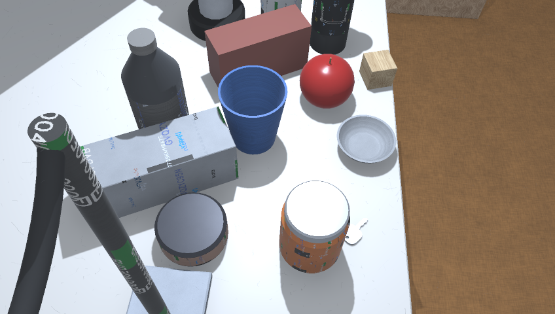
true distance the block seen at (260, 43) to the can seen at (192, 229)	0.28m.
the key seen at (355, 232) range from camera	0.60m.
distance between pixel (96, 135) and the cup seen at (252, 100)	0.22m.
